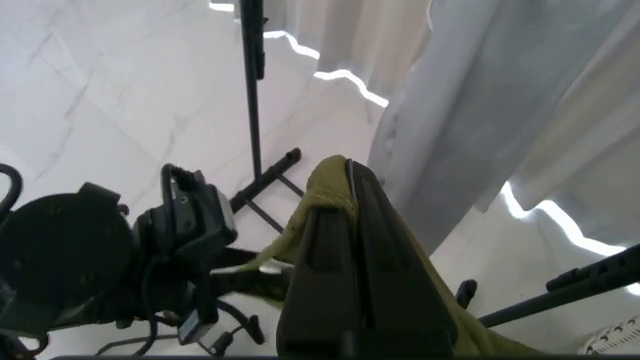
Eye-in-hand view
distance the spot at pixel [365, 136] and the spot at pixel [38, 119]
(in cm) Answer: 117.5 cm
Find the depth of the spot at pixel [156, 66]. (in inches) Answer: 53.1 in
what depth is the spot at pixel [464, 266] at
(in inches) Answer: 39.0 in
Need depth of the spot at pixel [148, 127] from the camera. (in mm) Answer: 1173 mm
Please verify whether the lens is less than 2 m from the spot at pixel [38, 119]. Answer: yes
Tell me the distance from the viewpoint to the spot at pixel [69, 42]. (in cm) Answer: 137.8 cm
